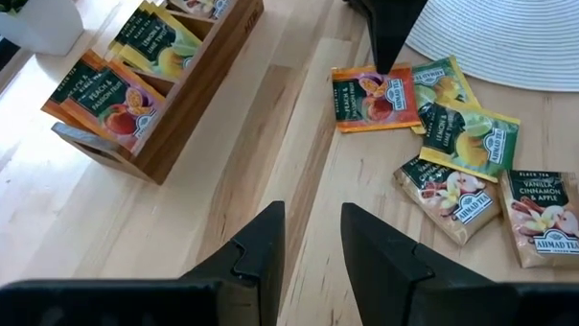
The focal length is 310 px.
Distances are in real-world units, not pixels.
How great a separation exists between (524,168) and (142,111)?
0.330 m

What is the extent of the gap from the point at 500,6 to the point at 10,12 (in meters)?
0.501

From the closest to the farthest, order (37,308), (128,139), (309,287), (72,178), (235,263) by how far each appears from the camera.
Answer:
(37,308) < (235,263) < (309,287) < (128,139) < (72,178)

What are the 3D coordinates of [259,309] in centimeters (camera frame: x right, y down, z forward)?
(-0.6, 2.8, 6.0)

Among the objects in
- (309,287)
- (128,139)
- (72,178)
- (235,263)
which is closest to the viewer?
(235,263)

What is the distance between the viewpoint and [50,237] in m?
0.274

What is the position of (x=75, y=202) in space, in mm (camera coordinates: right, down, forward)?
(-199, 37, 286)

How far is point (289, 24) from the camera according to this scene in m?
0.356

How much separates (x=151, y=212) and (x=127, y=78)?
0.121 meters

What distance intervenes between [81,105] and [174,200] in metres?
0.108

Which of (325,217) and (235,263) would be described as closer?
(235,263)

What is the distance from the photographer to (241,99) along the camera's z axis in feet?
1.042

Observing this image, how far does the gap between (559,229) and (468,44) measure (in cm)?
19.2

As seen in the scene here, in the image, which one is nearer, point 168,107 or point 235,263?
point 235,263

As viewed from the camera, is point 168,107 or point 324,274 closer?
point 324,274

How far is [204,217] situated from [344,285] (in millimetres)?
128

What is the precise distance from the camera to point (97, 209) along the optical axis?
0.281m

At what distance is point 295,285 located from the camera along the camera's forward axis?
23.6 cm

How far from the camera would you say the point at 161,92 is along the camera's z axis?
0.291 metres

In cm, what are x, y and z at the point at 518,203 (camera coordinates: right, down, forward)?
(17.7, 3.2, 23.7)

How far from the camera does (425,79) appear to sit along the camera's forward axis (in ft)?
0.973

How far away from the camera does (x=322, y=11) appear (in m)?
0.359

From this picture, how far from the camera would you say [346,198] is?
0.261 m
